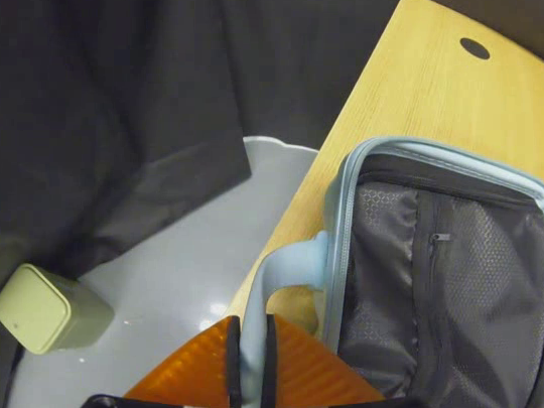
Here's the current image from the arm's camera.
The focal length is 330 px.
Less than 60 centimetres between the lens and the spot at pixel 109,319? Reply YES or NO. NO
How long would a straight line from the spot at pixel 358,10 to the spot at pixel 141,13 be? Approx. 42.9 centimetres
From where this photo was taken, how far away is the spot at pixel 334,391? Approx. 8.3 centimetres
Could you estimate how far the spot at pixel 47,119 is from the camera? Approx. 40.0 centimetres
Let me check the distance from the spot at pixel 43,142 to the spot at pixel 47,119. Approx. 4.7 centimetres
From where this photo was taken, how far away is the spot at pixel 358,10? Approx. 54.0 centimetres
